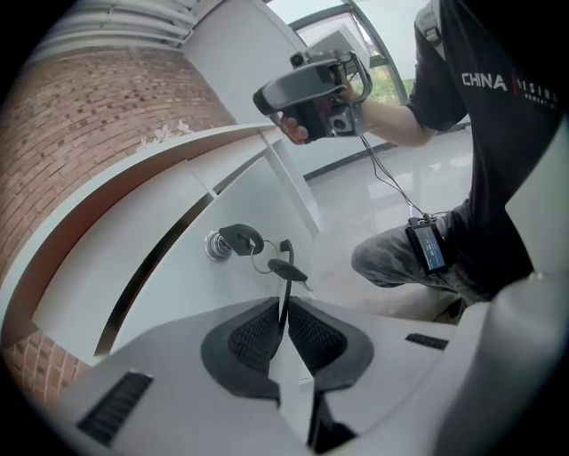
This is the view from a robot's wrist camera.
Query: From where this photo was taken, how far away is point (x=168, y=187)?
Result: Looks like 18.6 centimetres.
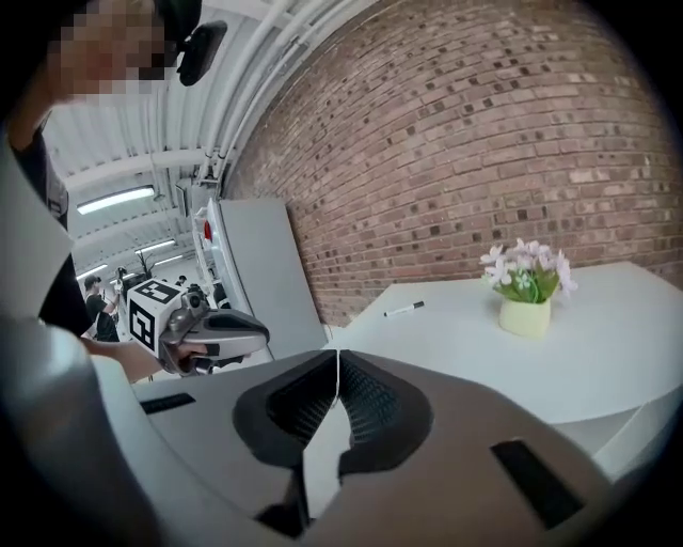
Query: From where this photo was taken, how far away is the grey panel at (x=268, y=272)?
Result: Looks like 110.0 centimetres.
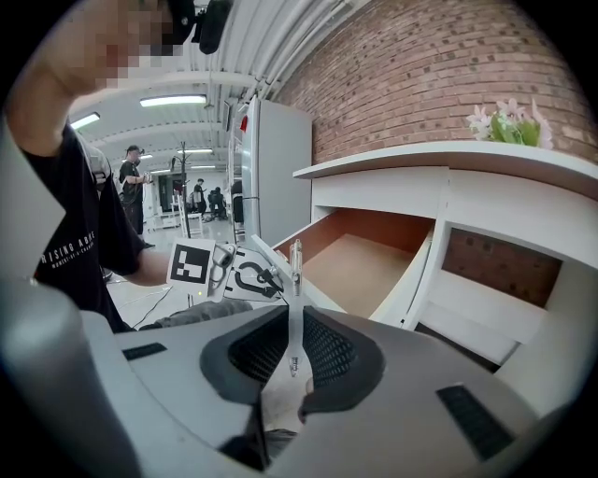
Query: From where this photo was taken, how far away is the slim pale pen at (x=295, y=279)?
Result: Looks like 11.7 centimetres.
